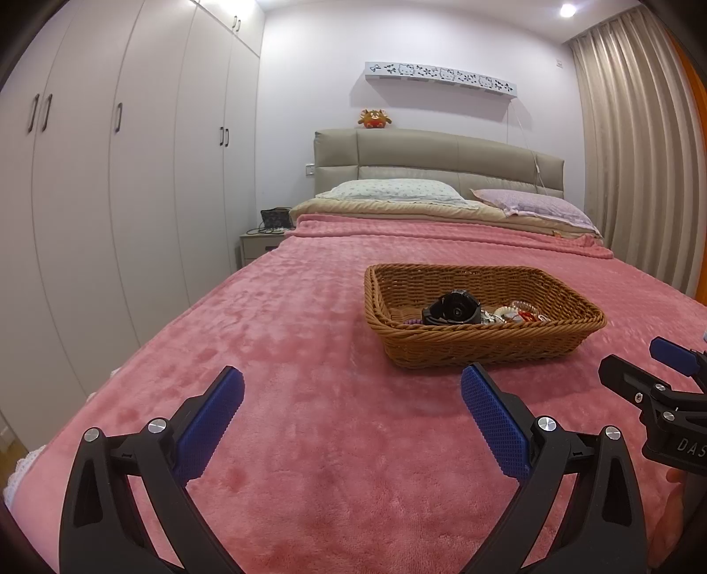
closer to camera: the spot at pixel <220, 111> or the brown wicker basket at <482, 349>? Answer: the brown wicker basket at <482, 349>
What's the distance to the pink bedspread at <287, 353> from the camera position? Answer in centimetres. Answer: 27.7 centimetres
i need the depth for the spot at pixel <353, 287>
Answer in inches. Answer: 18.5 inches
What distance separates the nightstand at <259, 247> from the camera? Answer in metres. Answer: 1.701 metres
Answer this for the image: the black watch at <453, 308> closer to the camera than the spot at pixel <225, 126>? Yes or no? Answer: yes
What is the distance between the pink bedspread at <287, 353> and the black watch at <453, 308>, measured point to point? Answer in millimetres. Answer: 185 millimetres
